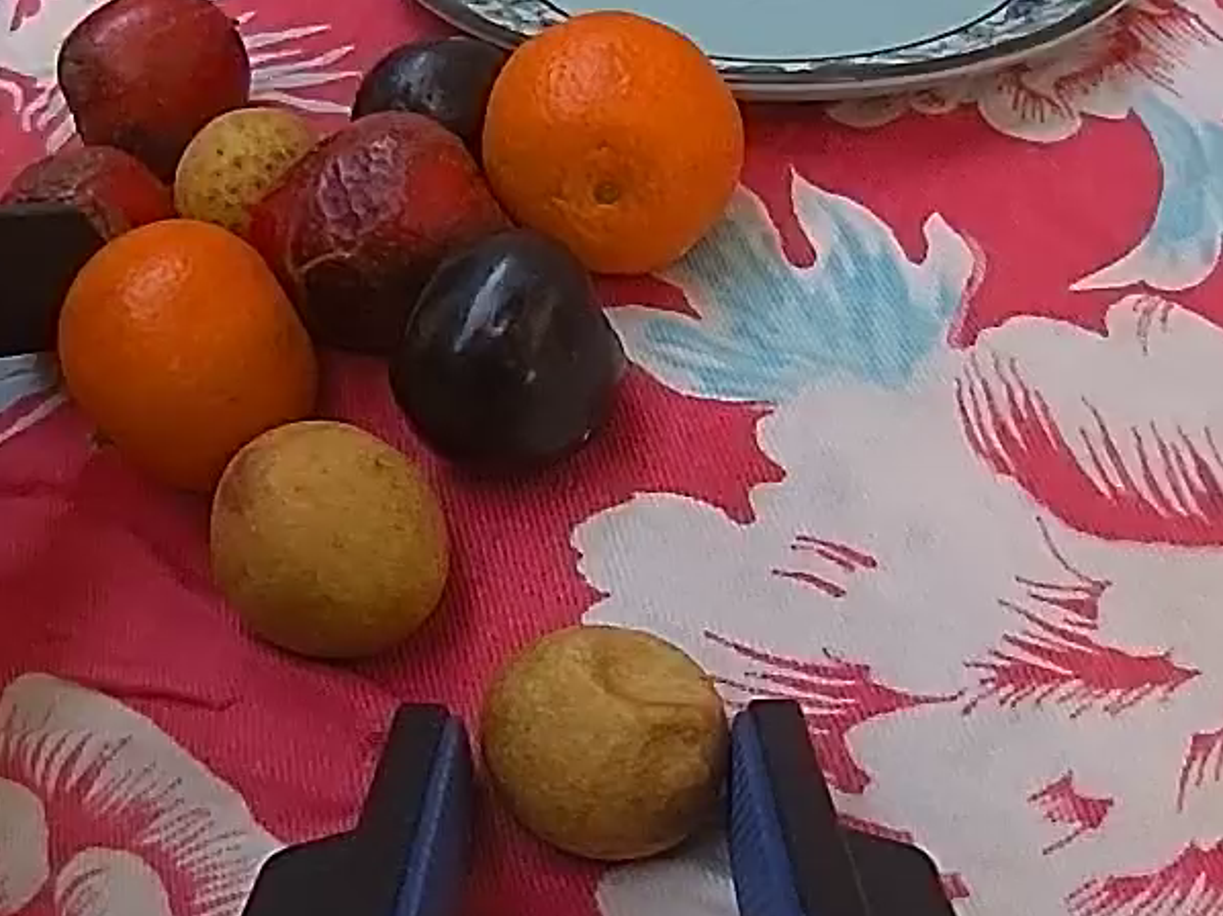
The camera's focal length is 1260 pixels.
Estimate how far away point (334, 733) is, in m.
0.13
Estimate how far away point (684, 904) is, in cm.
12.0
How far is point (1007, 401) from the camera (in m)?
0.15
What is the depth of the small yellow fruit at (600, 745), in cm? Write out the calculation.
True span ≈ 2.3 cm
Edge pixels: (582, 858), (620, 628)
Span in pixels = sqrt((620 - 582)^2 + (858 - 628)^2) = 233 px
Depth = focal length * true span / span in pixels = 1260 * 2.3 / 233 = 12.4 cm
